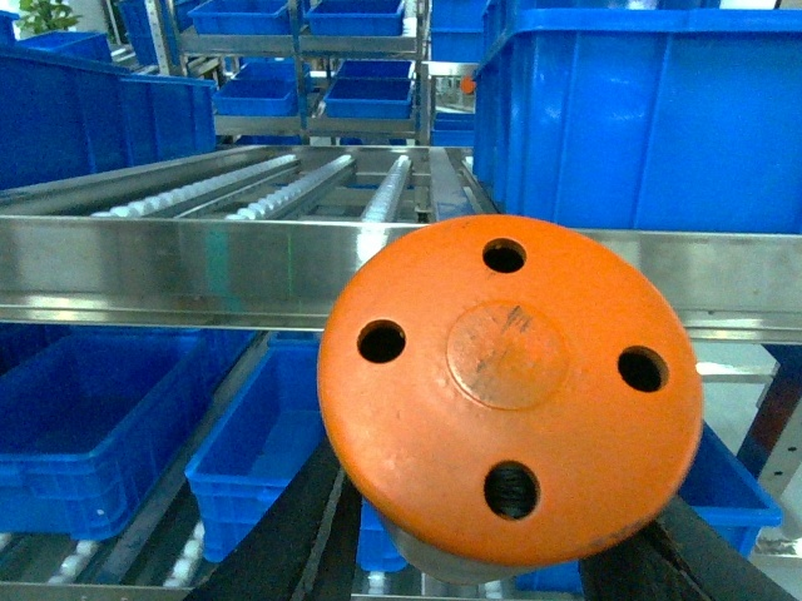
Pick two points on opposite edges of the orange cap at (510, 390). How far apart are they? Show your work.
Real span ≈ 4.6 cm
Edges: (510, 217), (510, 565)
Span in the image = 565 − 217 = 348 px
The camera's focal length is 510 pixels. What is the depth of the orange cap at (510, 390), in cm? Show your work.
Depth = focal length × real span ÷ span in the image = 510 × 4.6 ÷ 348 = 6.7 cm
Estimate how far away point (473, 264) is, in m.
0.068
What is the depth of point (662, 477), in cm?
6.4
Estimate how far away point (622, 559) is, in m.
0.075
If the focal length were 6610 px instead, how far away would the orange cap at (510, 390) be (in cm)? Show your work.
Depth = focal length × real span ÷ span in the image = 6610 × 4.6 ÷ 348 = 87.4 cm
